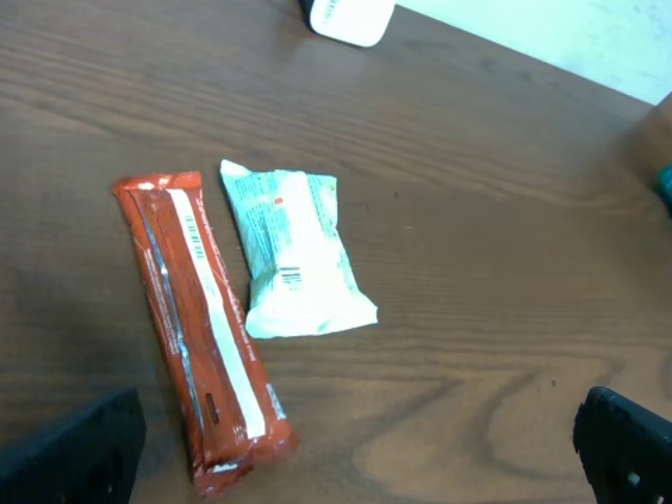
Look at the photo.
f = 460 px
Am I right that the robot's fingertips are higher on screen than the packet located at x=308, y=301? no
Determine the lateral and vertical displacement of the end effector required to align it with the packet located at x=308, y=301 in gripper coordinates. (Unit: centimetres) left by 2.6 cm, then down by 6.2 cm
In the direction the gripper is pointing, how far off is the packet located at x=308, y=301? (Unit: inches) 5.6 in
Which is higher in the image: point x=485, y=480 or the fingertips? the fingertips
